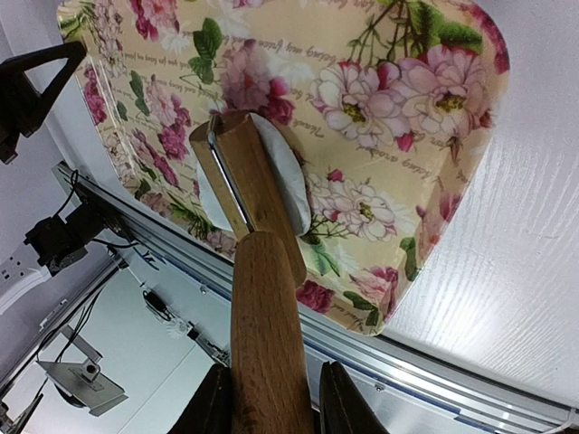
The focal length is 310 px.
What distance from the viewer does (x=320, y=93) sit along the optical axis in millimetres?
116

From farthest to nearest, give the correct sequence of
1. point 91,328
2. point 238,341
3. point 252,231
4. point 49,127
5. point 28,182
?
point 91,328, point 28,182, point 49,127, point 252,231, point 238,341

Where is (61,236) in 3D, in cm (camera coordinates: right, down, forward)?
(-36.4, 3.1, 42.4)

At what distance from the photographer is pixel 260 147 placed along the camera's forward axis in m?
0.14

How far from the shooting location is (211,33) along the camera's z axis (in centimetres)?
12.3

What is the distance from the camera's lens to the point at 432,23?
74 mm

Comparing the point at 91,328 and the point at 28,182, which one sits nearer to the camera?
the point at 28,182

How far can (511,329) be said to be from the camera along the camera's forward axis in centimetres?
13.7

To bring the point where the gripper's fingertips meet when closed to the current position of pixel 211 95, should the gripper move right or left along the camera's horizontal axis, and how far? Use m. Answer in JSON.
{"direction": "left", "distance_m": 0.039}

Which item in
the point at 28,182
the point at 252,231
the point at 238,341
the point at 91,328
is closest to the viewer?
the point at 238,341

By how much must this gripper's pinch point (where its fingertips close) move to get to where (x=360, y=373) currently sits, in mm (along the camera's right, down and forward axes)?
(73, 100, 177)

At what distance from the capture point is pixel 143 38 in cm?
14.9

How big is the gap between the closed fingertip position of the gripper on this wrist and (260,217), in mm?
71

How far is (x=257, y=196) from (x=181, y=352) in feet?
6.21

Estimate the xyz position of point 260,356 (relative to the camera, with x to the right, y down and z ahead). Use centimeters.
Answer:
(-0.7, 4.2, 8.8)

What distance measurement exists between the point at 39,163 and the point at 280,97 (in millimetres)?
668

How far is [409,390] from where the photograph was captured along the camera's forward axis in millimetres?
243

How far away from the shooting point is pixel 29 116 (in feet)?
0.63

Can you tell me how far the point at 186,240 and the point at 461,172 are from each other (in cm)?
30.5

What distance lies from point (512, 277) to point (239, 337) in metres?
0.12

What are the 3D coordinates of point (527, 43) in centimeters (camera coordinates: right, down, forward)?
(7.1, -5.0, 6.1)

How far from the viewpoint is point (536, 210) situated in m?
0.09

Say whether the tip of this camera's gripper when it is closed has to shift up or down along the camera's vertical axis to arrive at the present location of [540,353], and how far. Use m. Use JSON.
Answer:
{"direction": "down", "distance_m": 0.032}

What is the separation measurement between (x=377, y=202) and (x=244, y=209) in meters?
0.06

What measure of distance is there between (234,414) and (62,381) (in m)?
0.79

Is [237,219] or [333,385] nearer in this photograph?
[333,385]

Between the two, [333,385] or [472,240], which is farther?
[472,240]
